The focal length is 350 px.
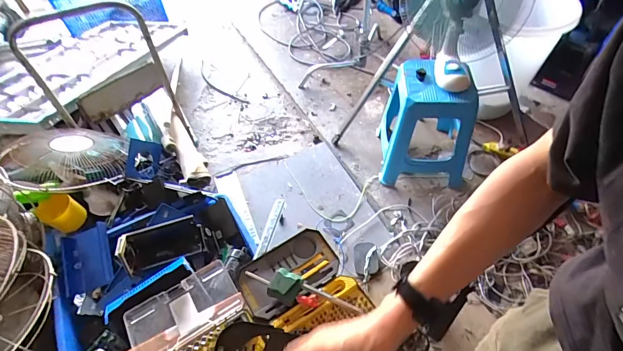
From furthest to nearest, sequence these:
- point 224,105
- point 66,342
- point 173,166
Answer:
1. point 224,105
2. point 173,166
3. point 66,342

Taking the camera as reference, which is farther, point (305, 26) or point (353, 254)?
point (305, 26)

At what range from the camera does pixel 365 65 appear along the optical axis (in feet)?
6.824

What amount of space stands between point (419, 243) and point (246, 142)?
111.0 centimetres

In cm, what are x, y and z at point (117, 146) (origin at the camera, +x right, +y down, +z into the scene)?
(-83.4, -12.5, 150.2)

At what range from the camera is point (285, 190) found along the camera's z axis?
172.5cm

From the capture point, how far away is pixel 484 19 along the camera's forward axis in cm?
138.0

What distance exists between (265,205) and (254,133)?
1.880 feet

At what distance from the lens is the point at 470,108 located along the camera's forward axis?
4.498ft

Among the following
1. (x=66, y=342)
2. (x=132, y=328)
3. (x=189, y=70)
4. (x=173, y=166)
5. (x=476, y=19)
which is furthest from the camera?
(x=189, y=70)

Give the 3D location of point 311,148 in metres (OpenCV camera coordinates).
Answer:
(-0.001, -0.148, 1.920)

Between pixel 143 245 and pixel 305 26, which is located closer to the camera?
pixel 143 245

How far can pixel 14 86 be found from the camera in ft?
6.139

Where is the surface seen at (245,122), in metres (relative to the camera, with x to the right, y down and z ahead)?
(-0.408, -0.329, 2.164)

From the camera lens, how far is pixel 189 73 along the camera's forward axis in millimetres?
2601

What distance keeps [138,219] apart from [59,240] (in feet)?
0.863

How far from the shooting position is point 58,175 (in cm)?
132.2

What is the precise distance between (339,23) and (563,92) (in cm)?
156.5

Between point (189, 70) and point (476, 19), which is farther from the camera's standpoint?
point (189, 70)

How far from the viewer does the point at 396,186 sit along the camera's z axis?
1.664m

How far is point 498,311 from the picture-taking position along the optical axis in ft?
4.325

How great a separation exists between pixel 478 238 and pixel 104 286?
3.693 feet

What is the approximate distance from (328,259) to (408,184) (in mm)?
1067
